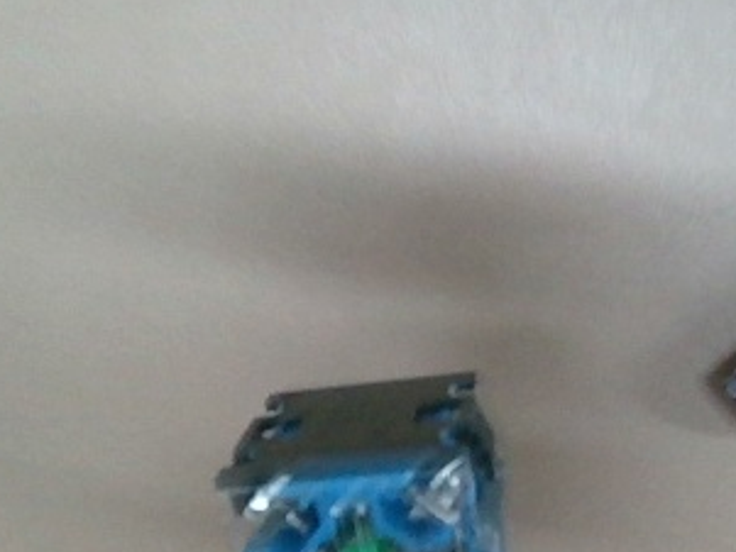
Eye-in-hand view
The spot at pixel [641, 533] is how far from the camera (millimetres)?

about 277 millimetres

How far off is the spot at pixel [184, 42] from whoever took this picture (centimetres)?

about 28 centimetres

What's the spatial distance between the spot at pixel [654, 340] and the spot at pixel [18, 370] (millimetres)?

about 190 millimetres

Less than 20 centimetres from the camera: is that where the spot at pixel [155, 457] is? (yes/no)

no

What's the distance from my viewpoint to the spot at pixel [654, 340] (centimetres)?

about 27 centimetres

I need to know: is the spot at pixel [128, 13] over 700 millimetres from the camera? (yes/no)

no

